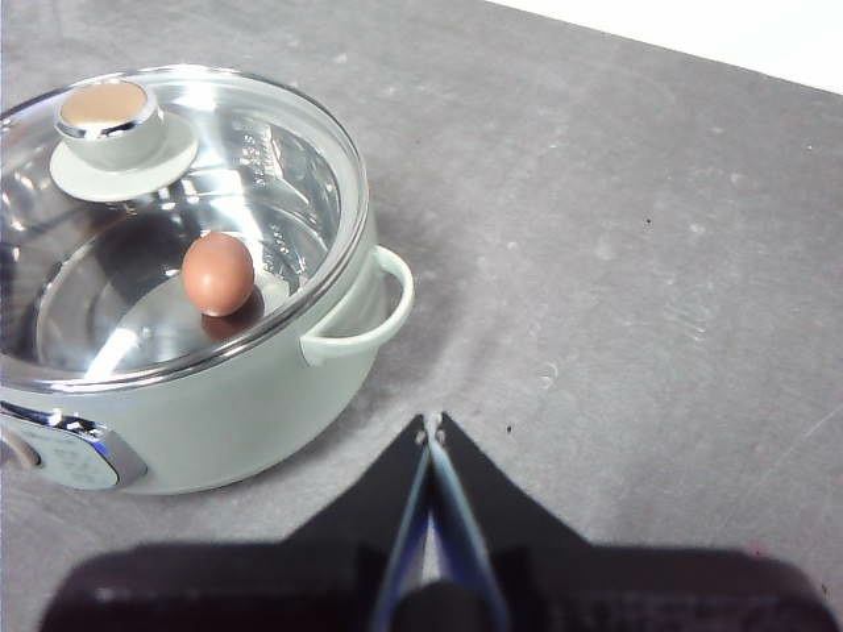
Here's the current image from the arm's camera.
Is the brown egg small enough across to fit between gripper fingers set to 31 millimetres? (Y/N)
N
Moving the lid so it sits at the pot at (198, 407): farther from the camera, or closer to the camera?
closer
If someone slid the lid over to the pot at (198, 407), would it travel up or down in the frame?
down
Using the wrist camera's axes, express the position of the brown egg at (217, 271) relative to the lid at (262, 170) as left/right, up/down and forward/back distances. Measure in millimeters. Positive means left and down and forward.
14, 72, -46
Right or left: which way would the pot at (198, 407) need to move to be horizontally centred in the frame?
right
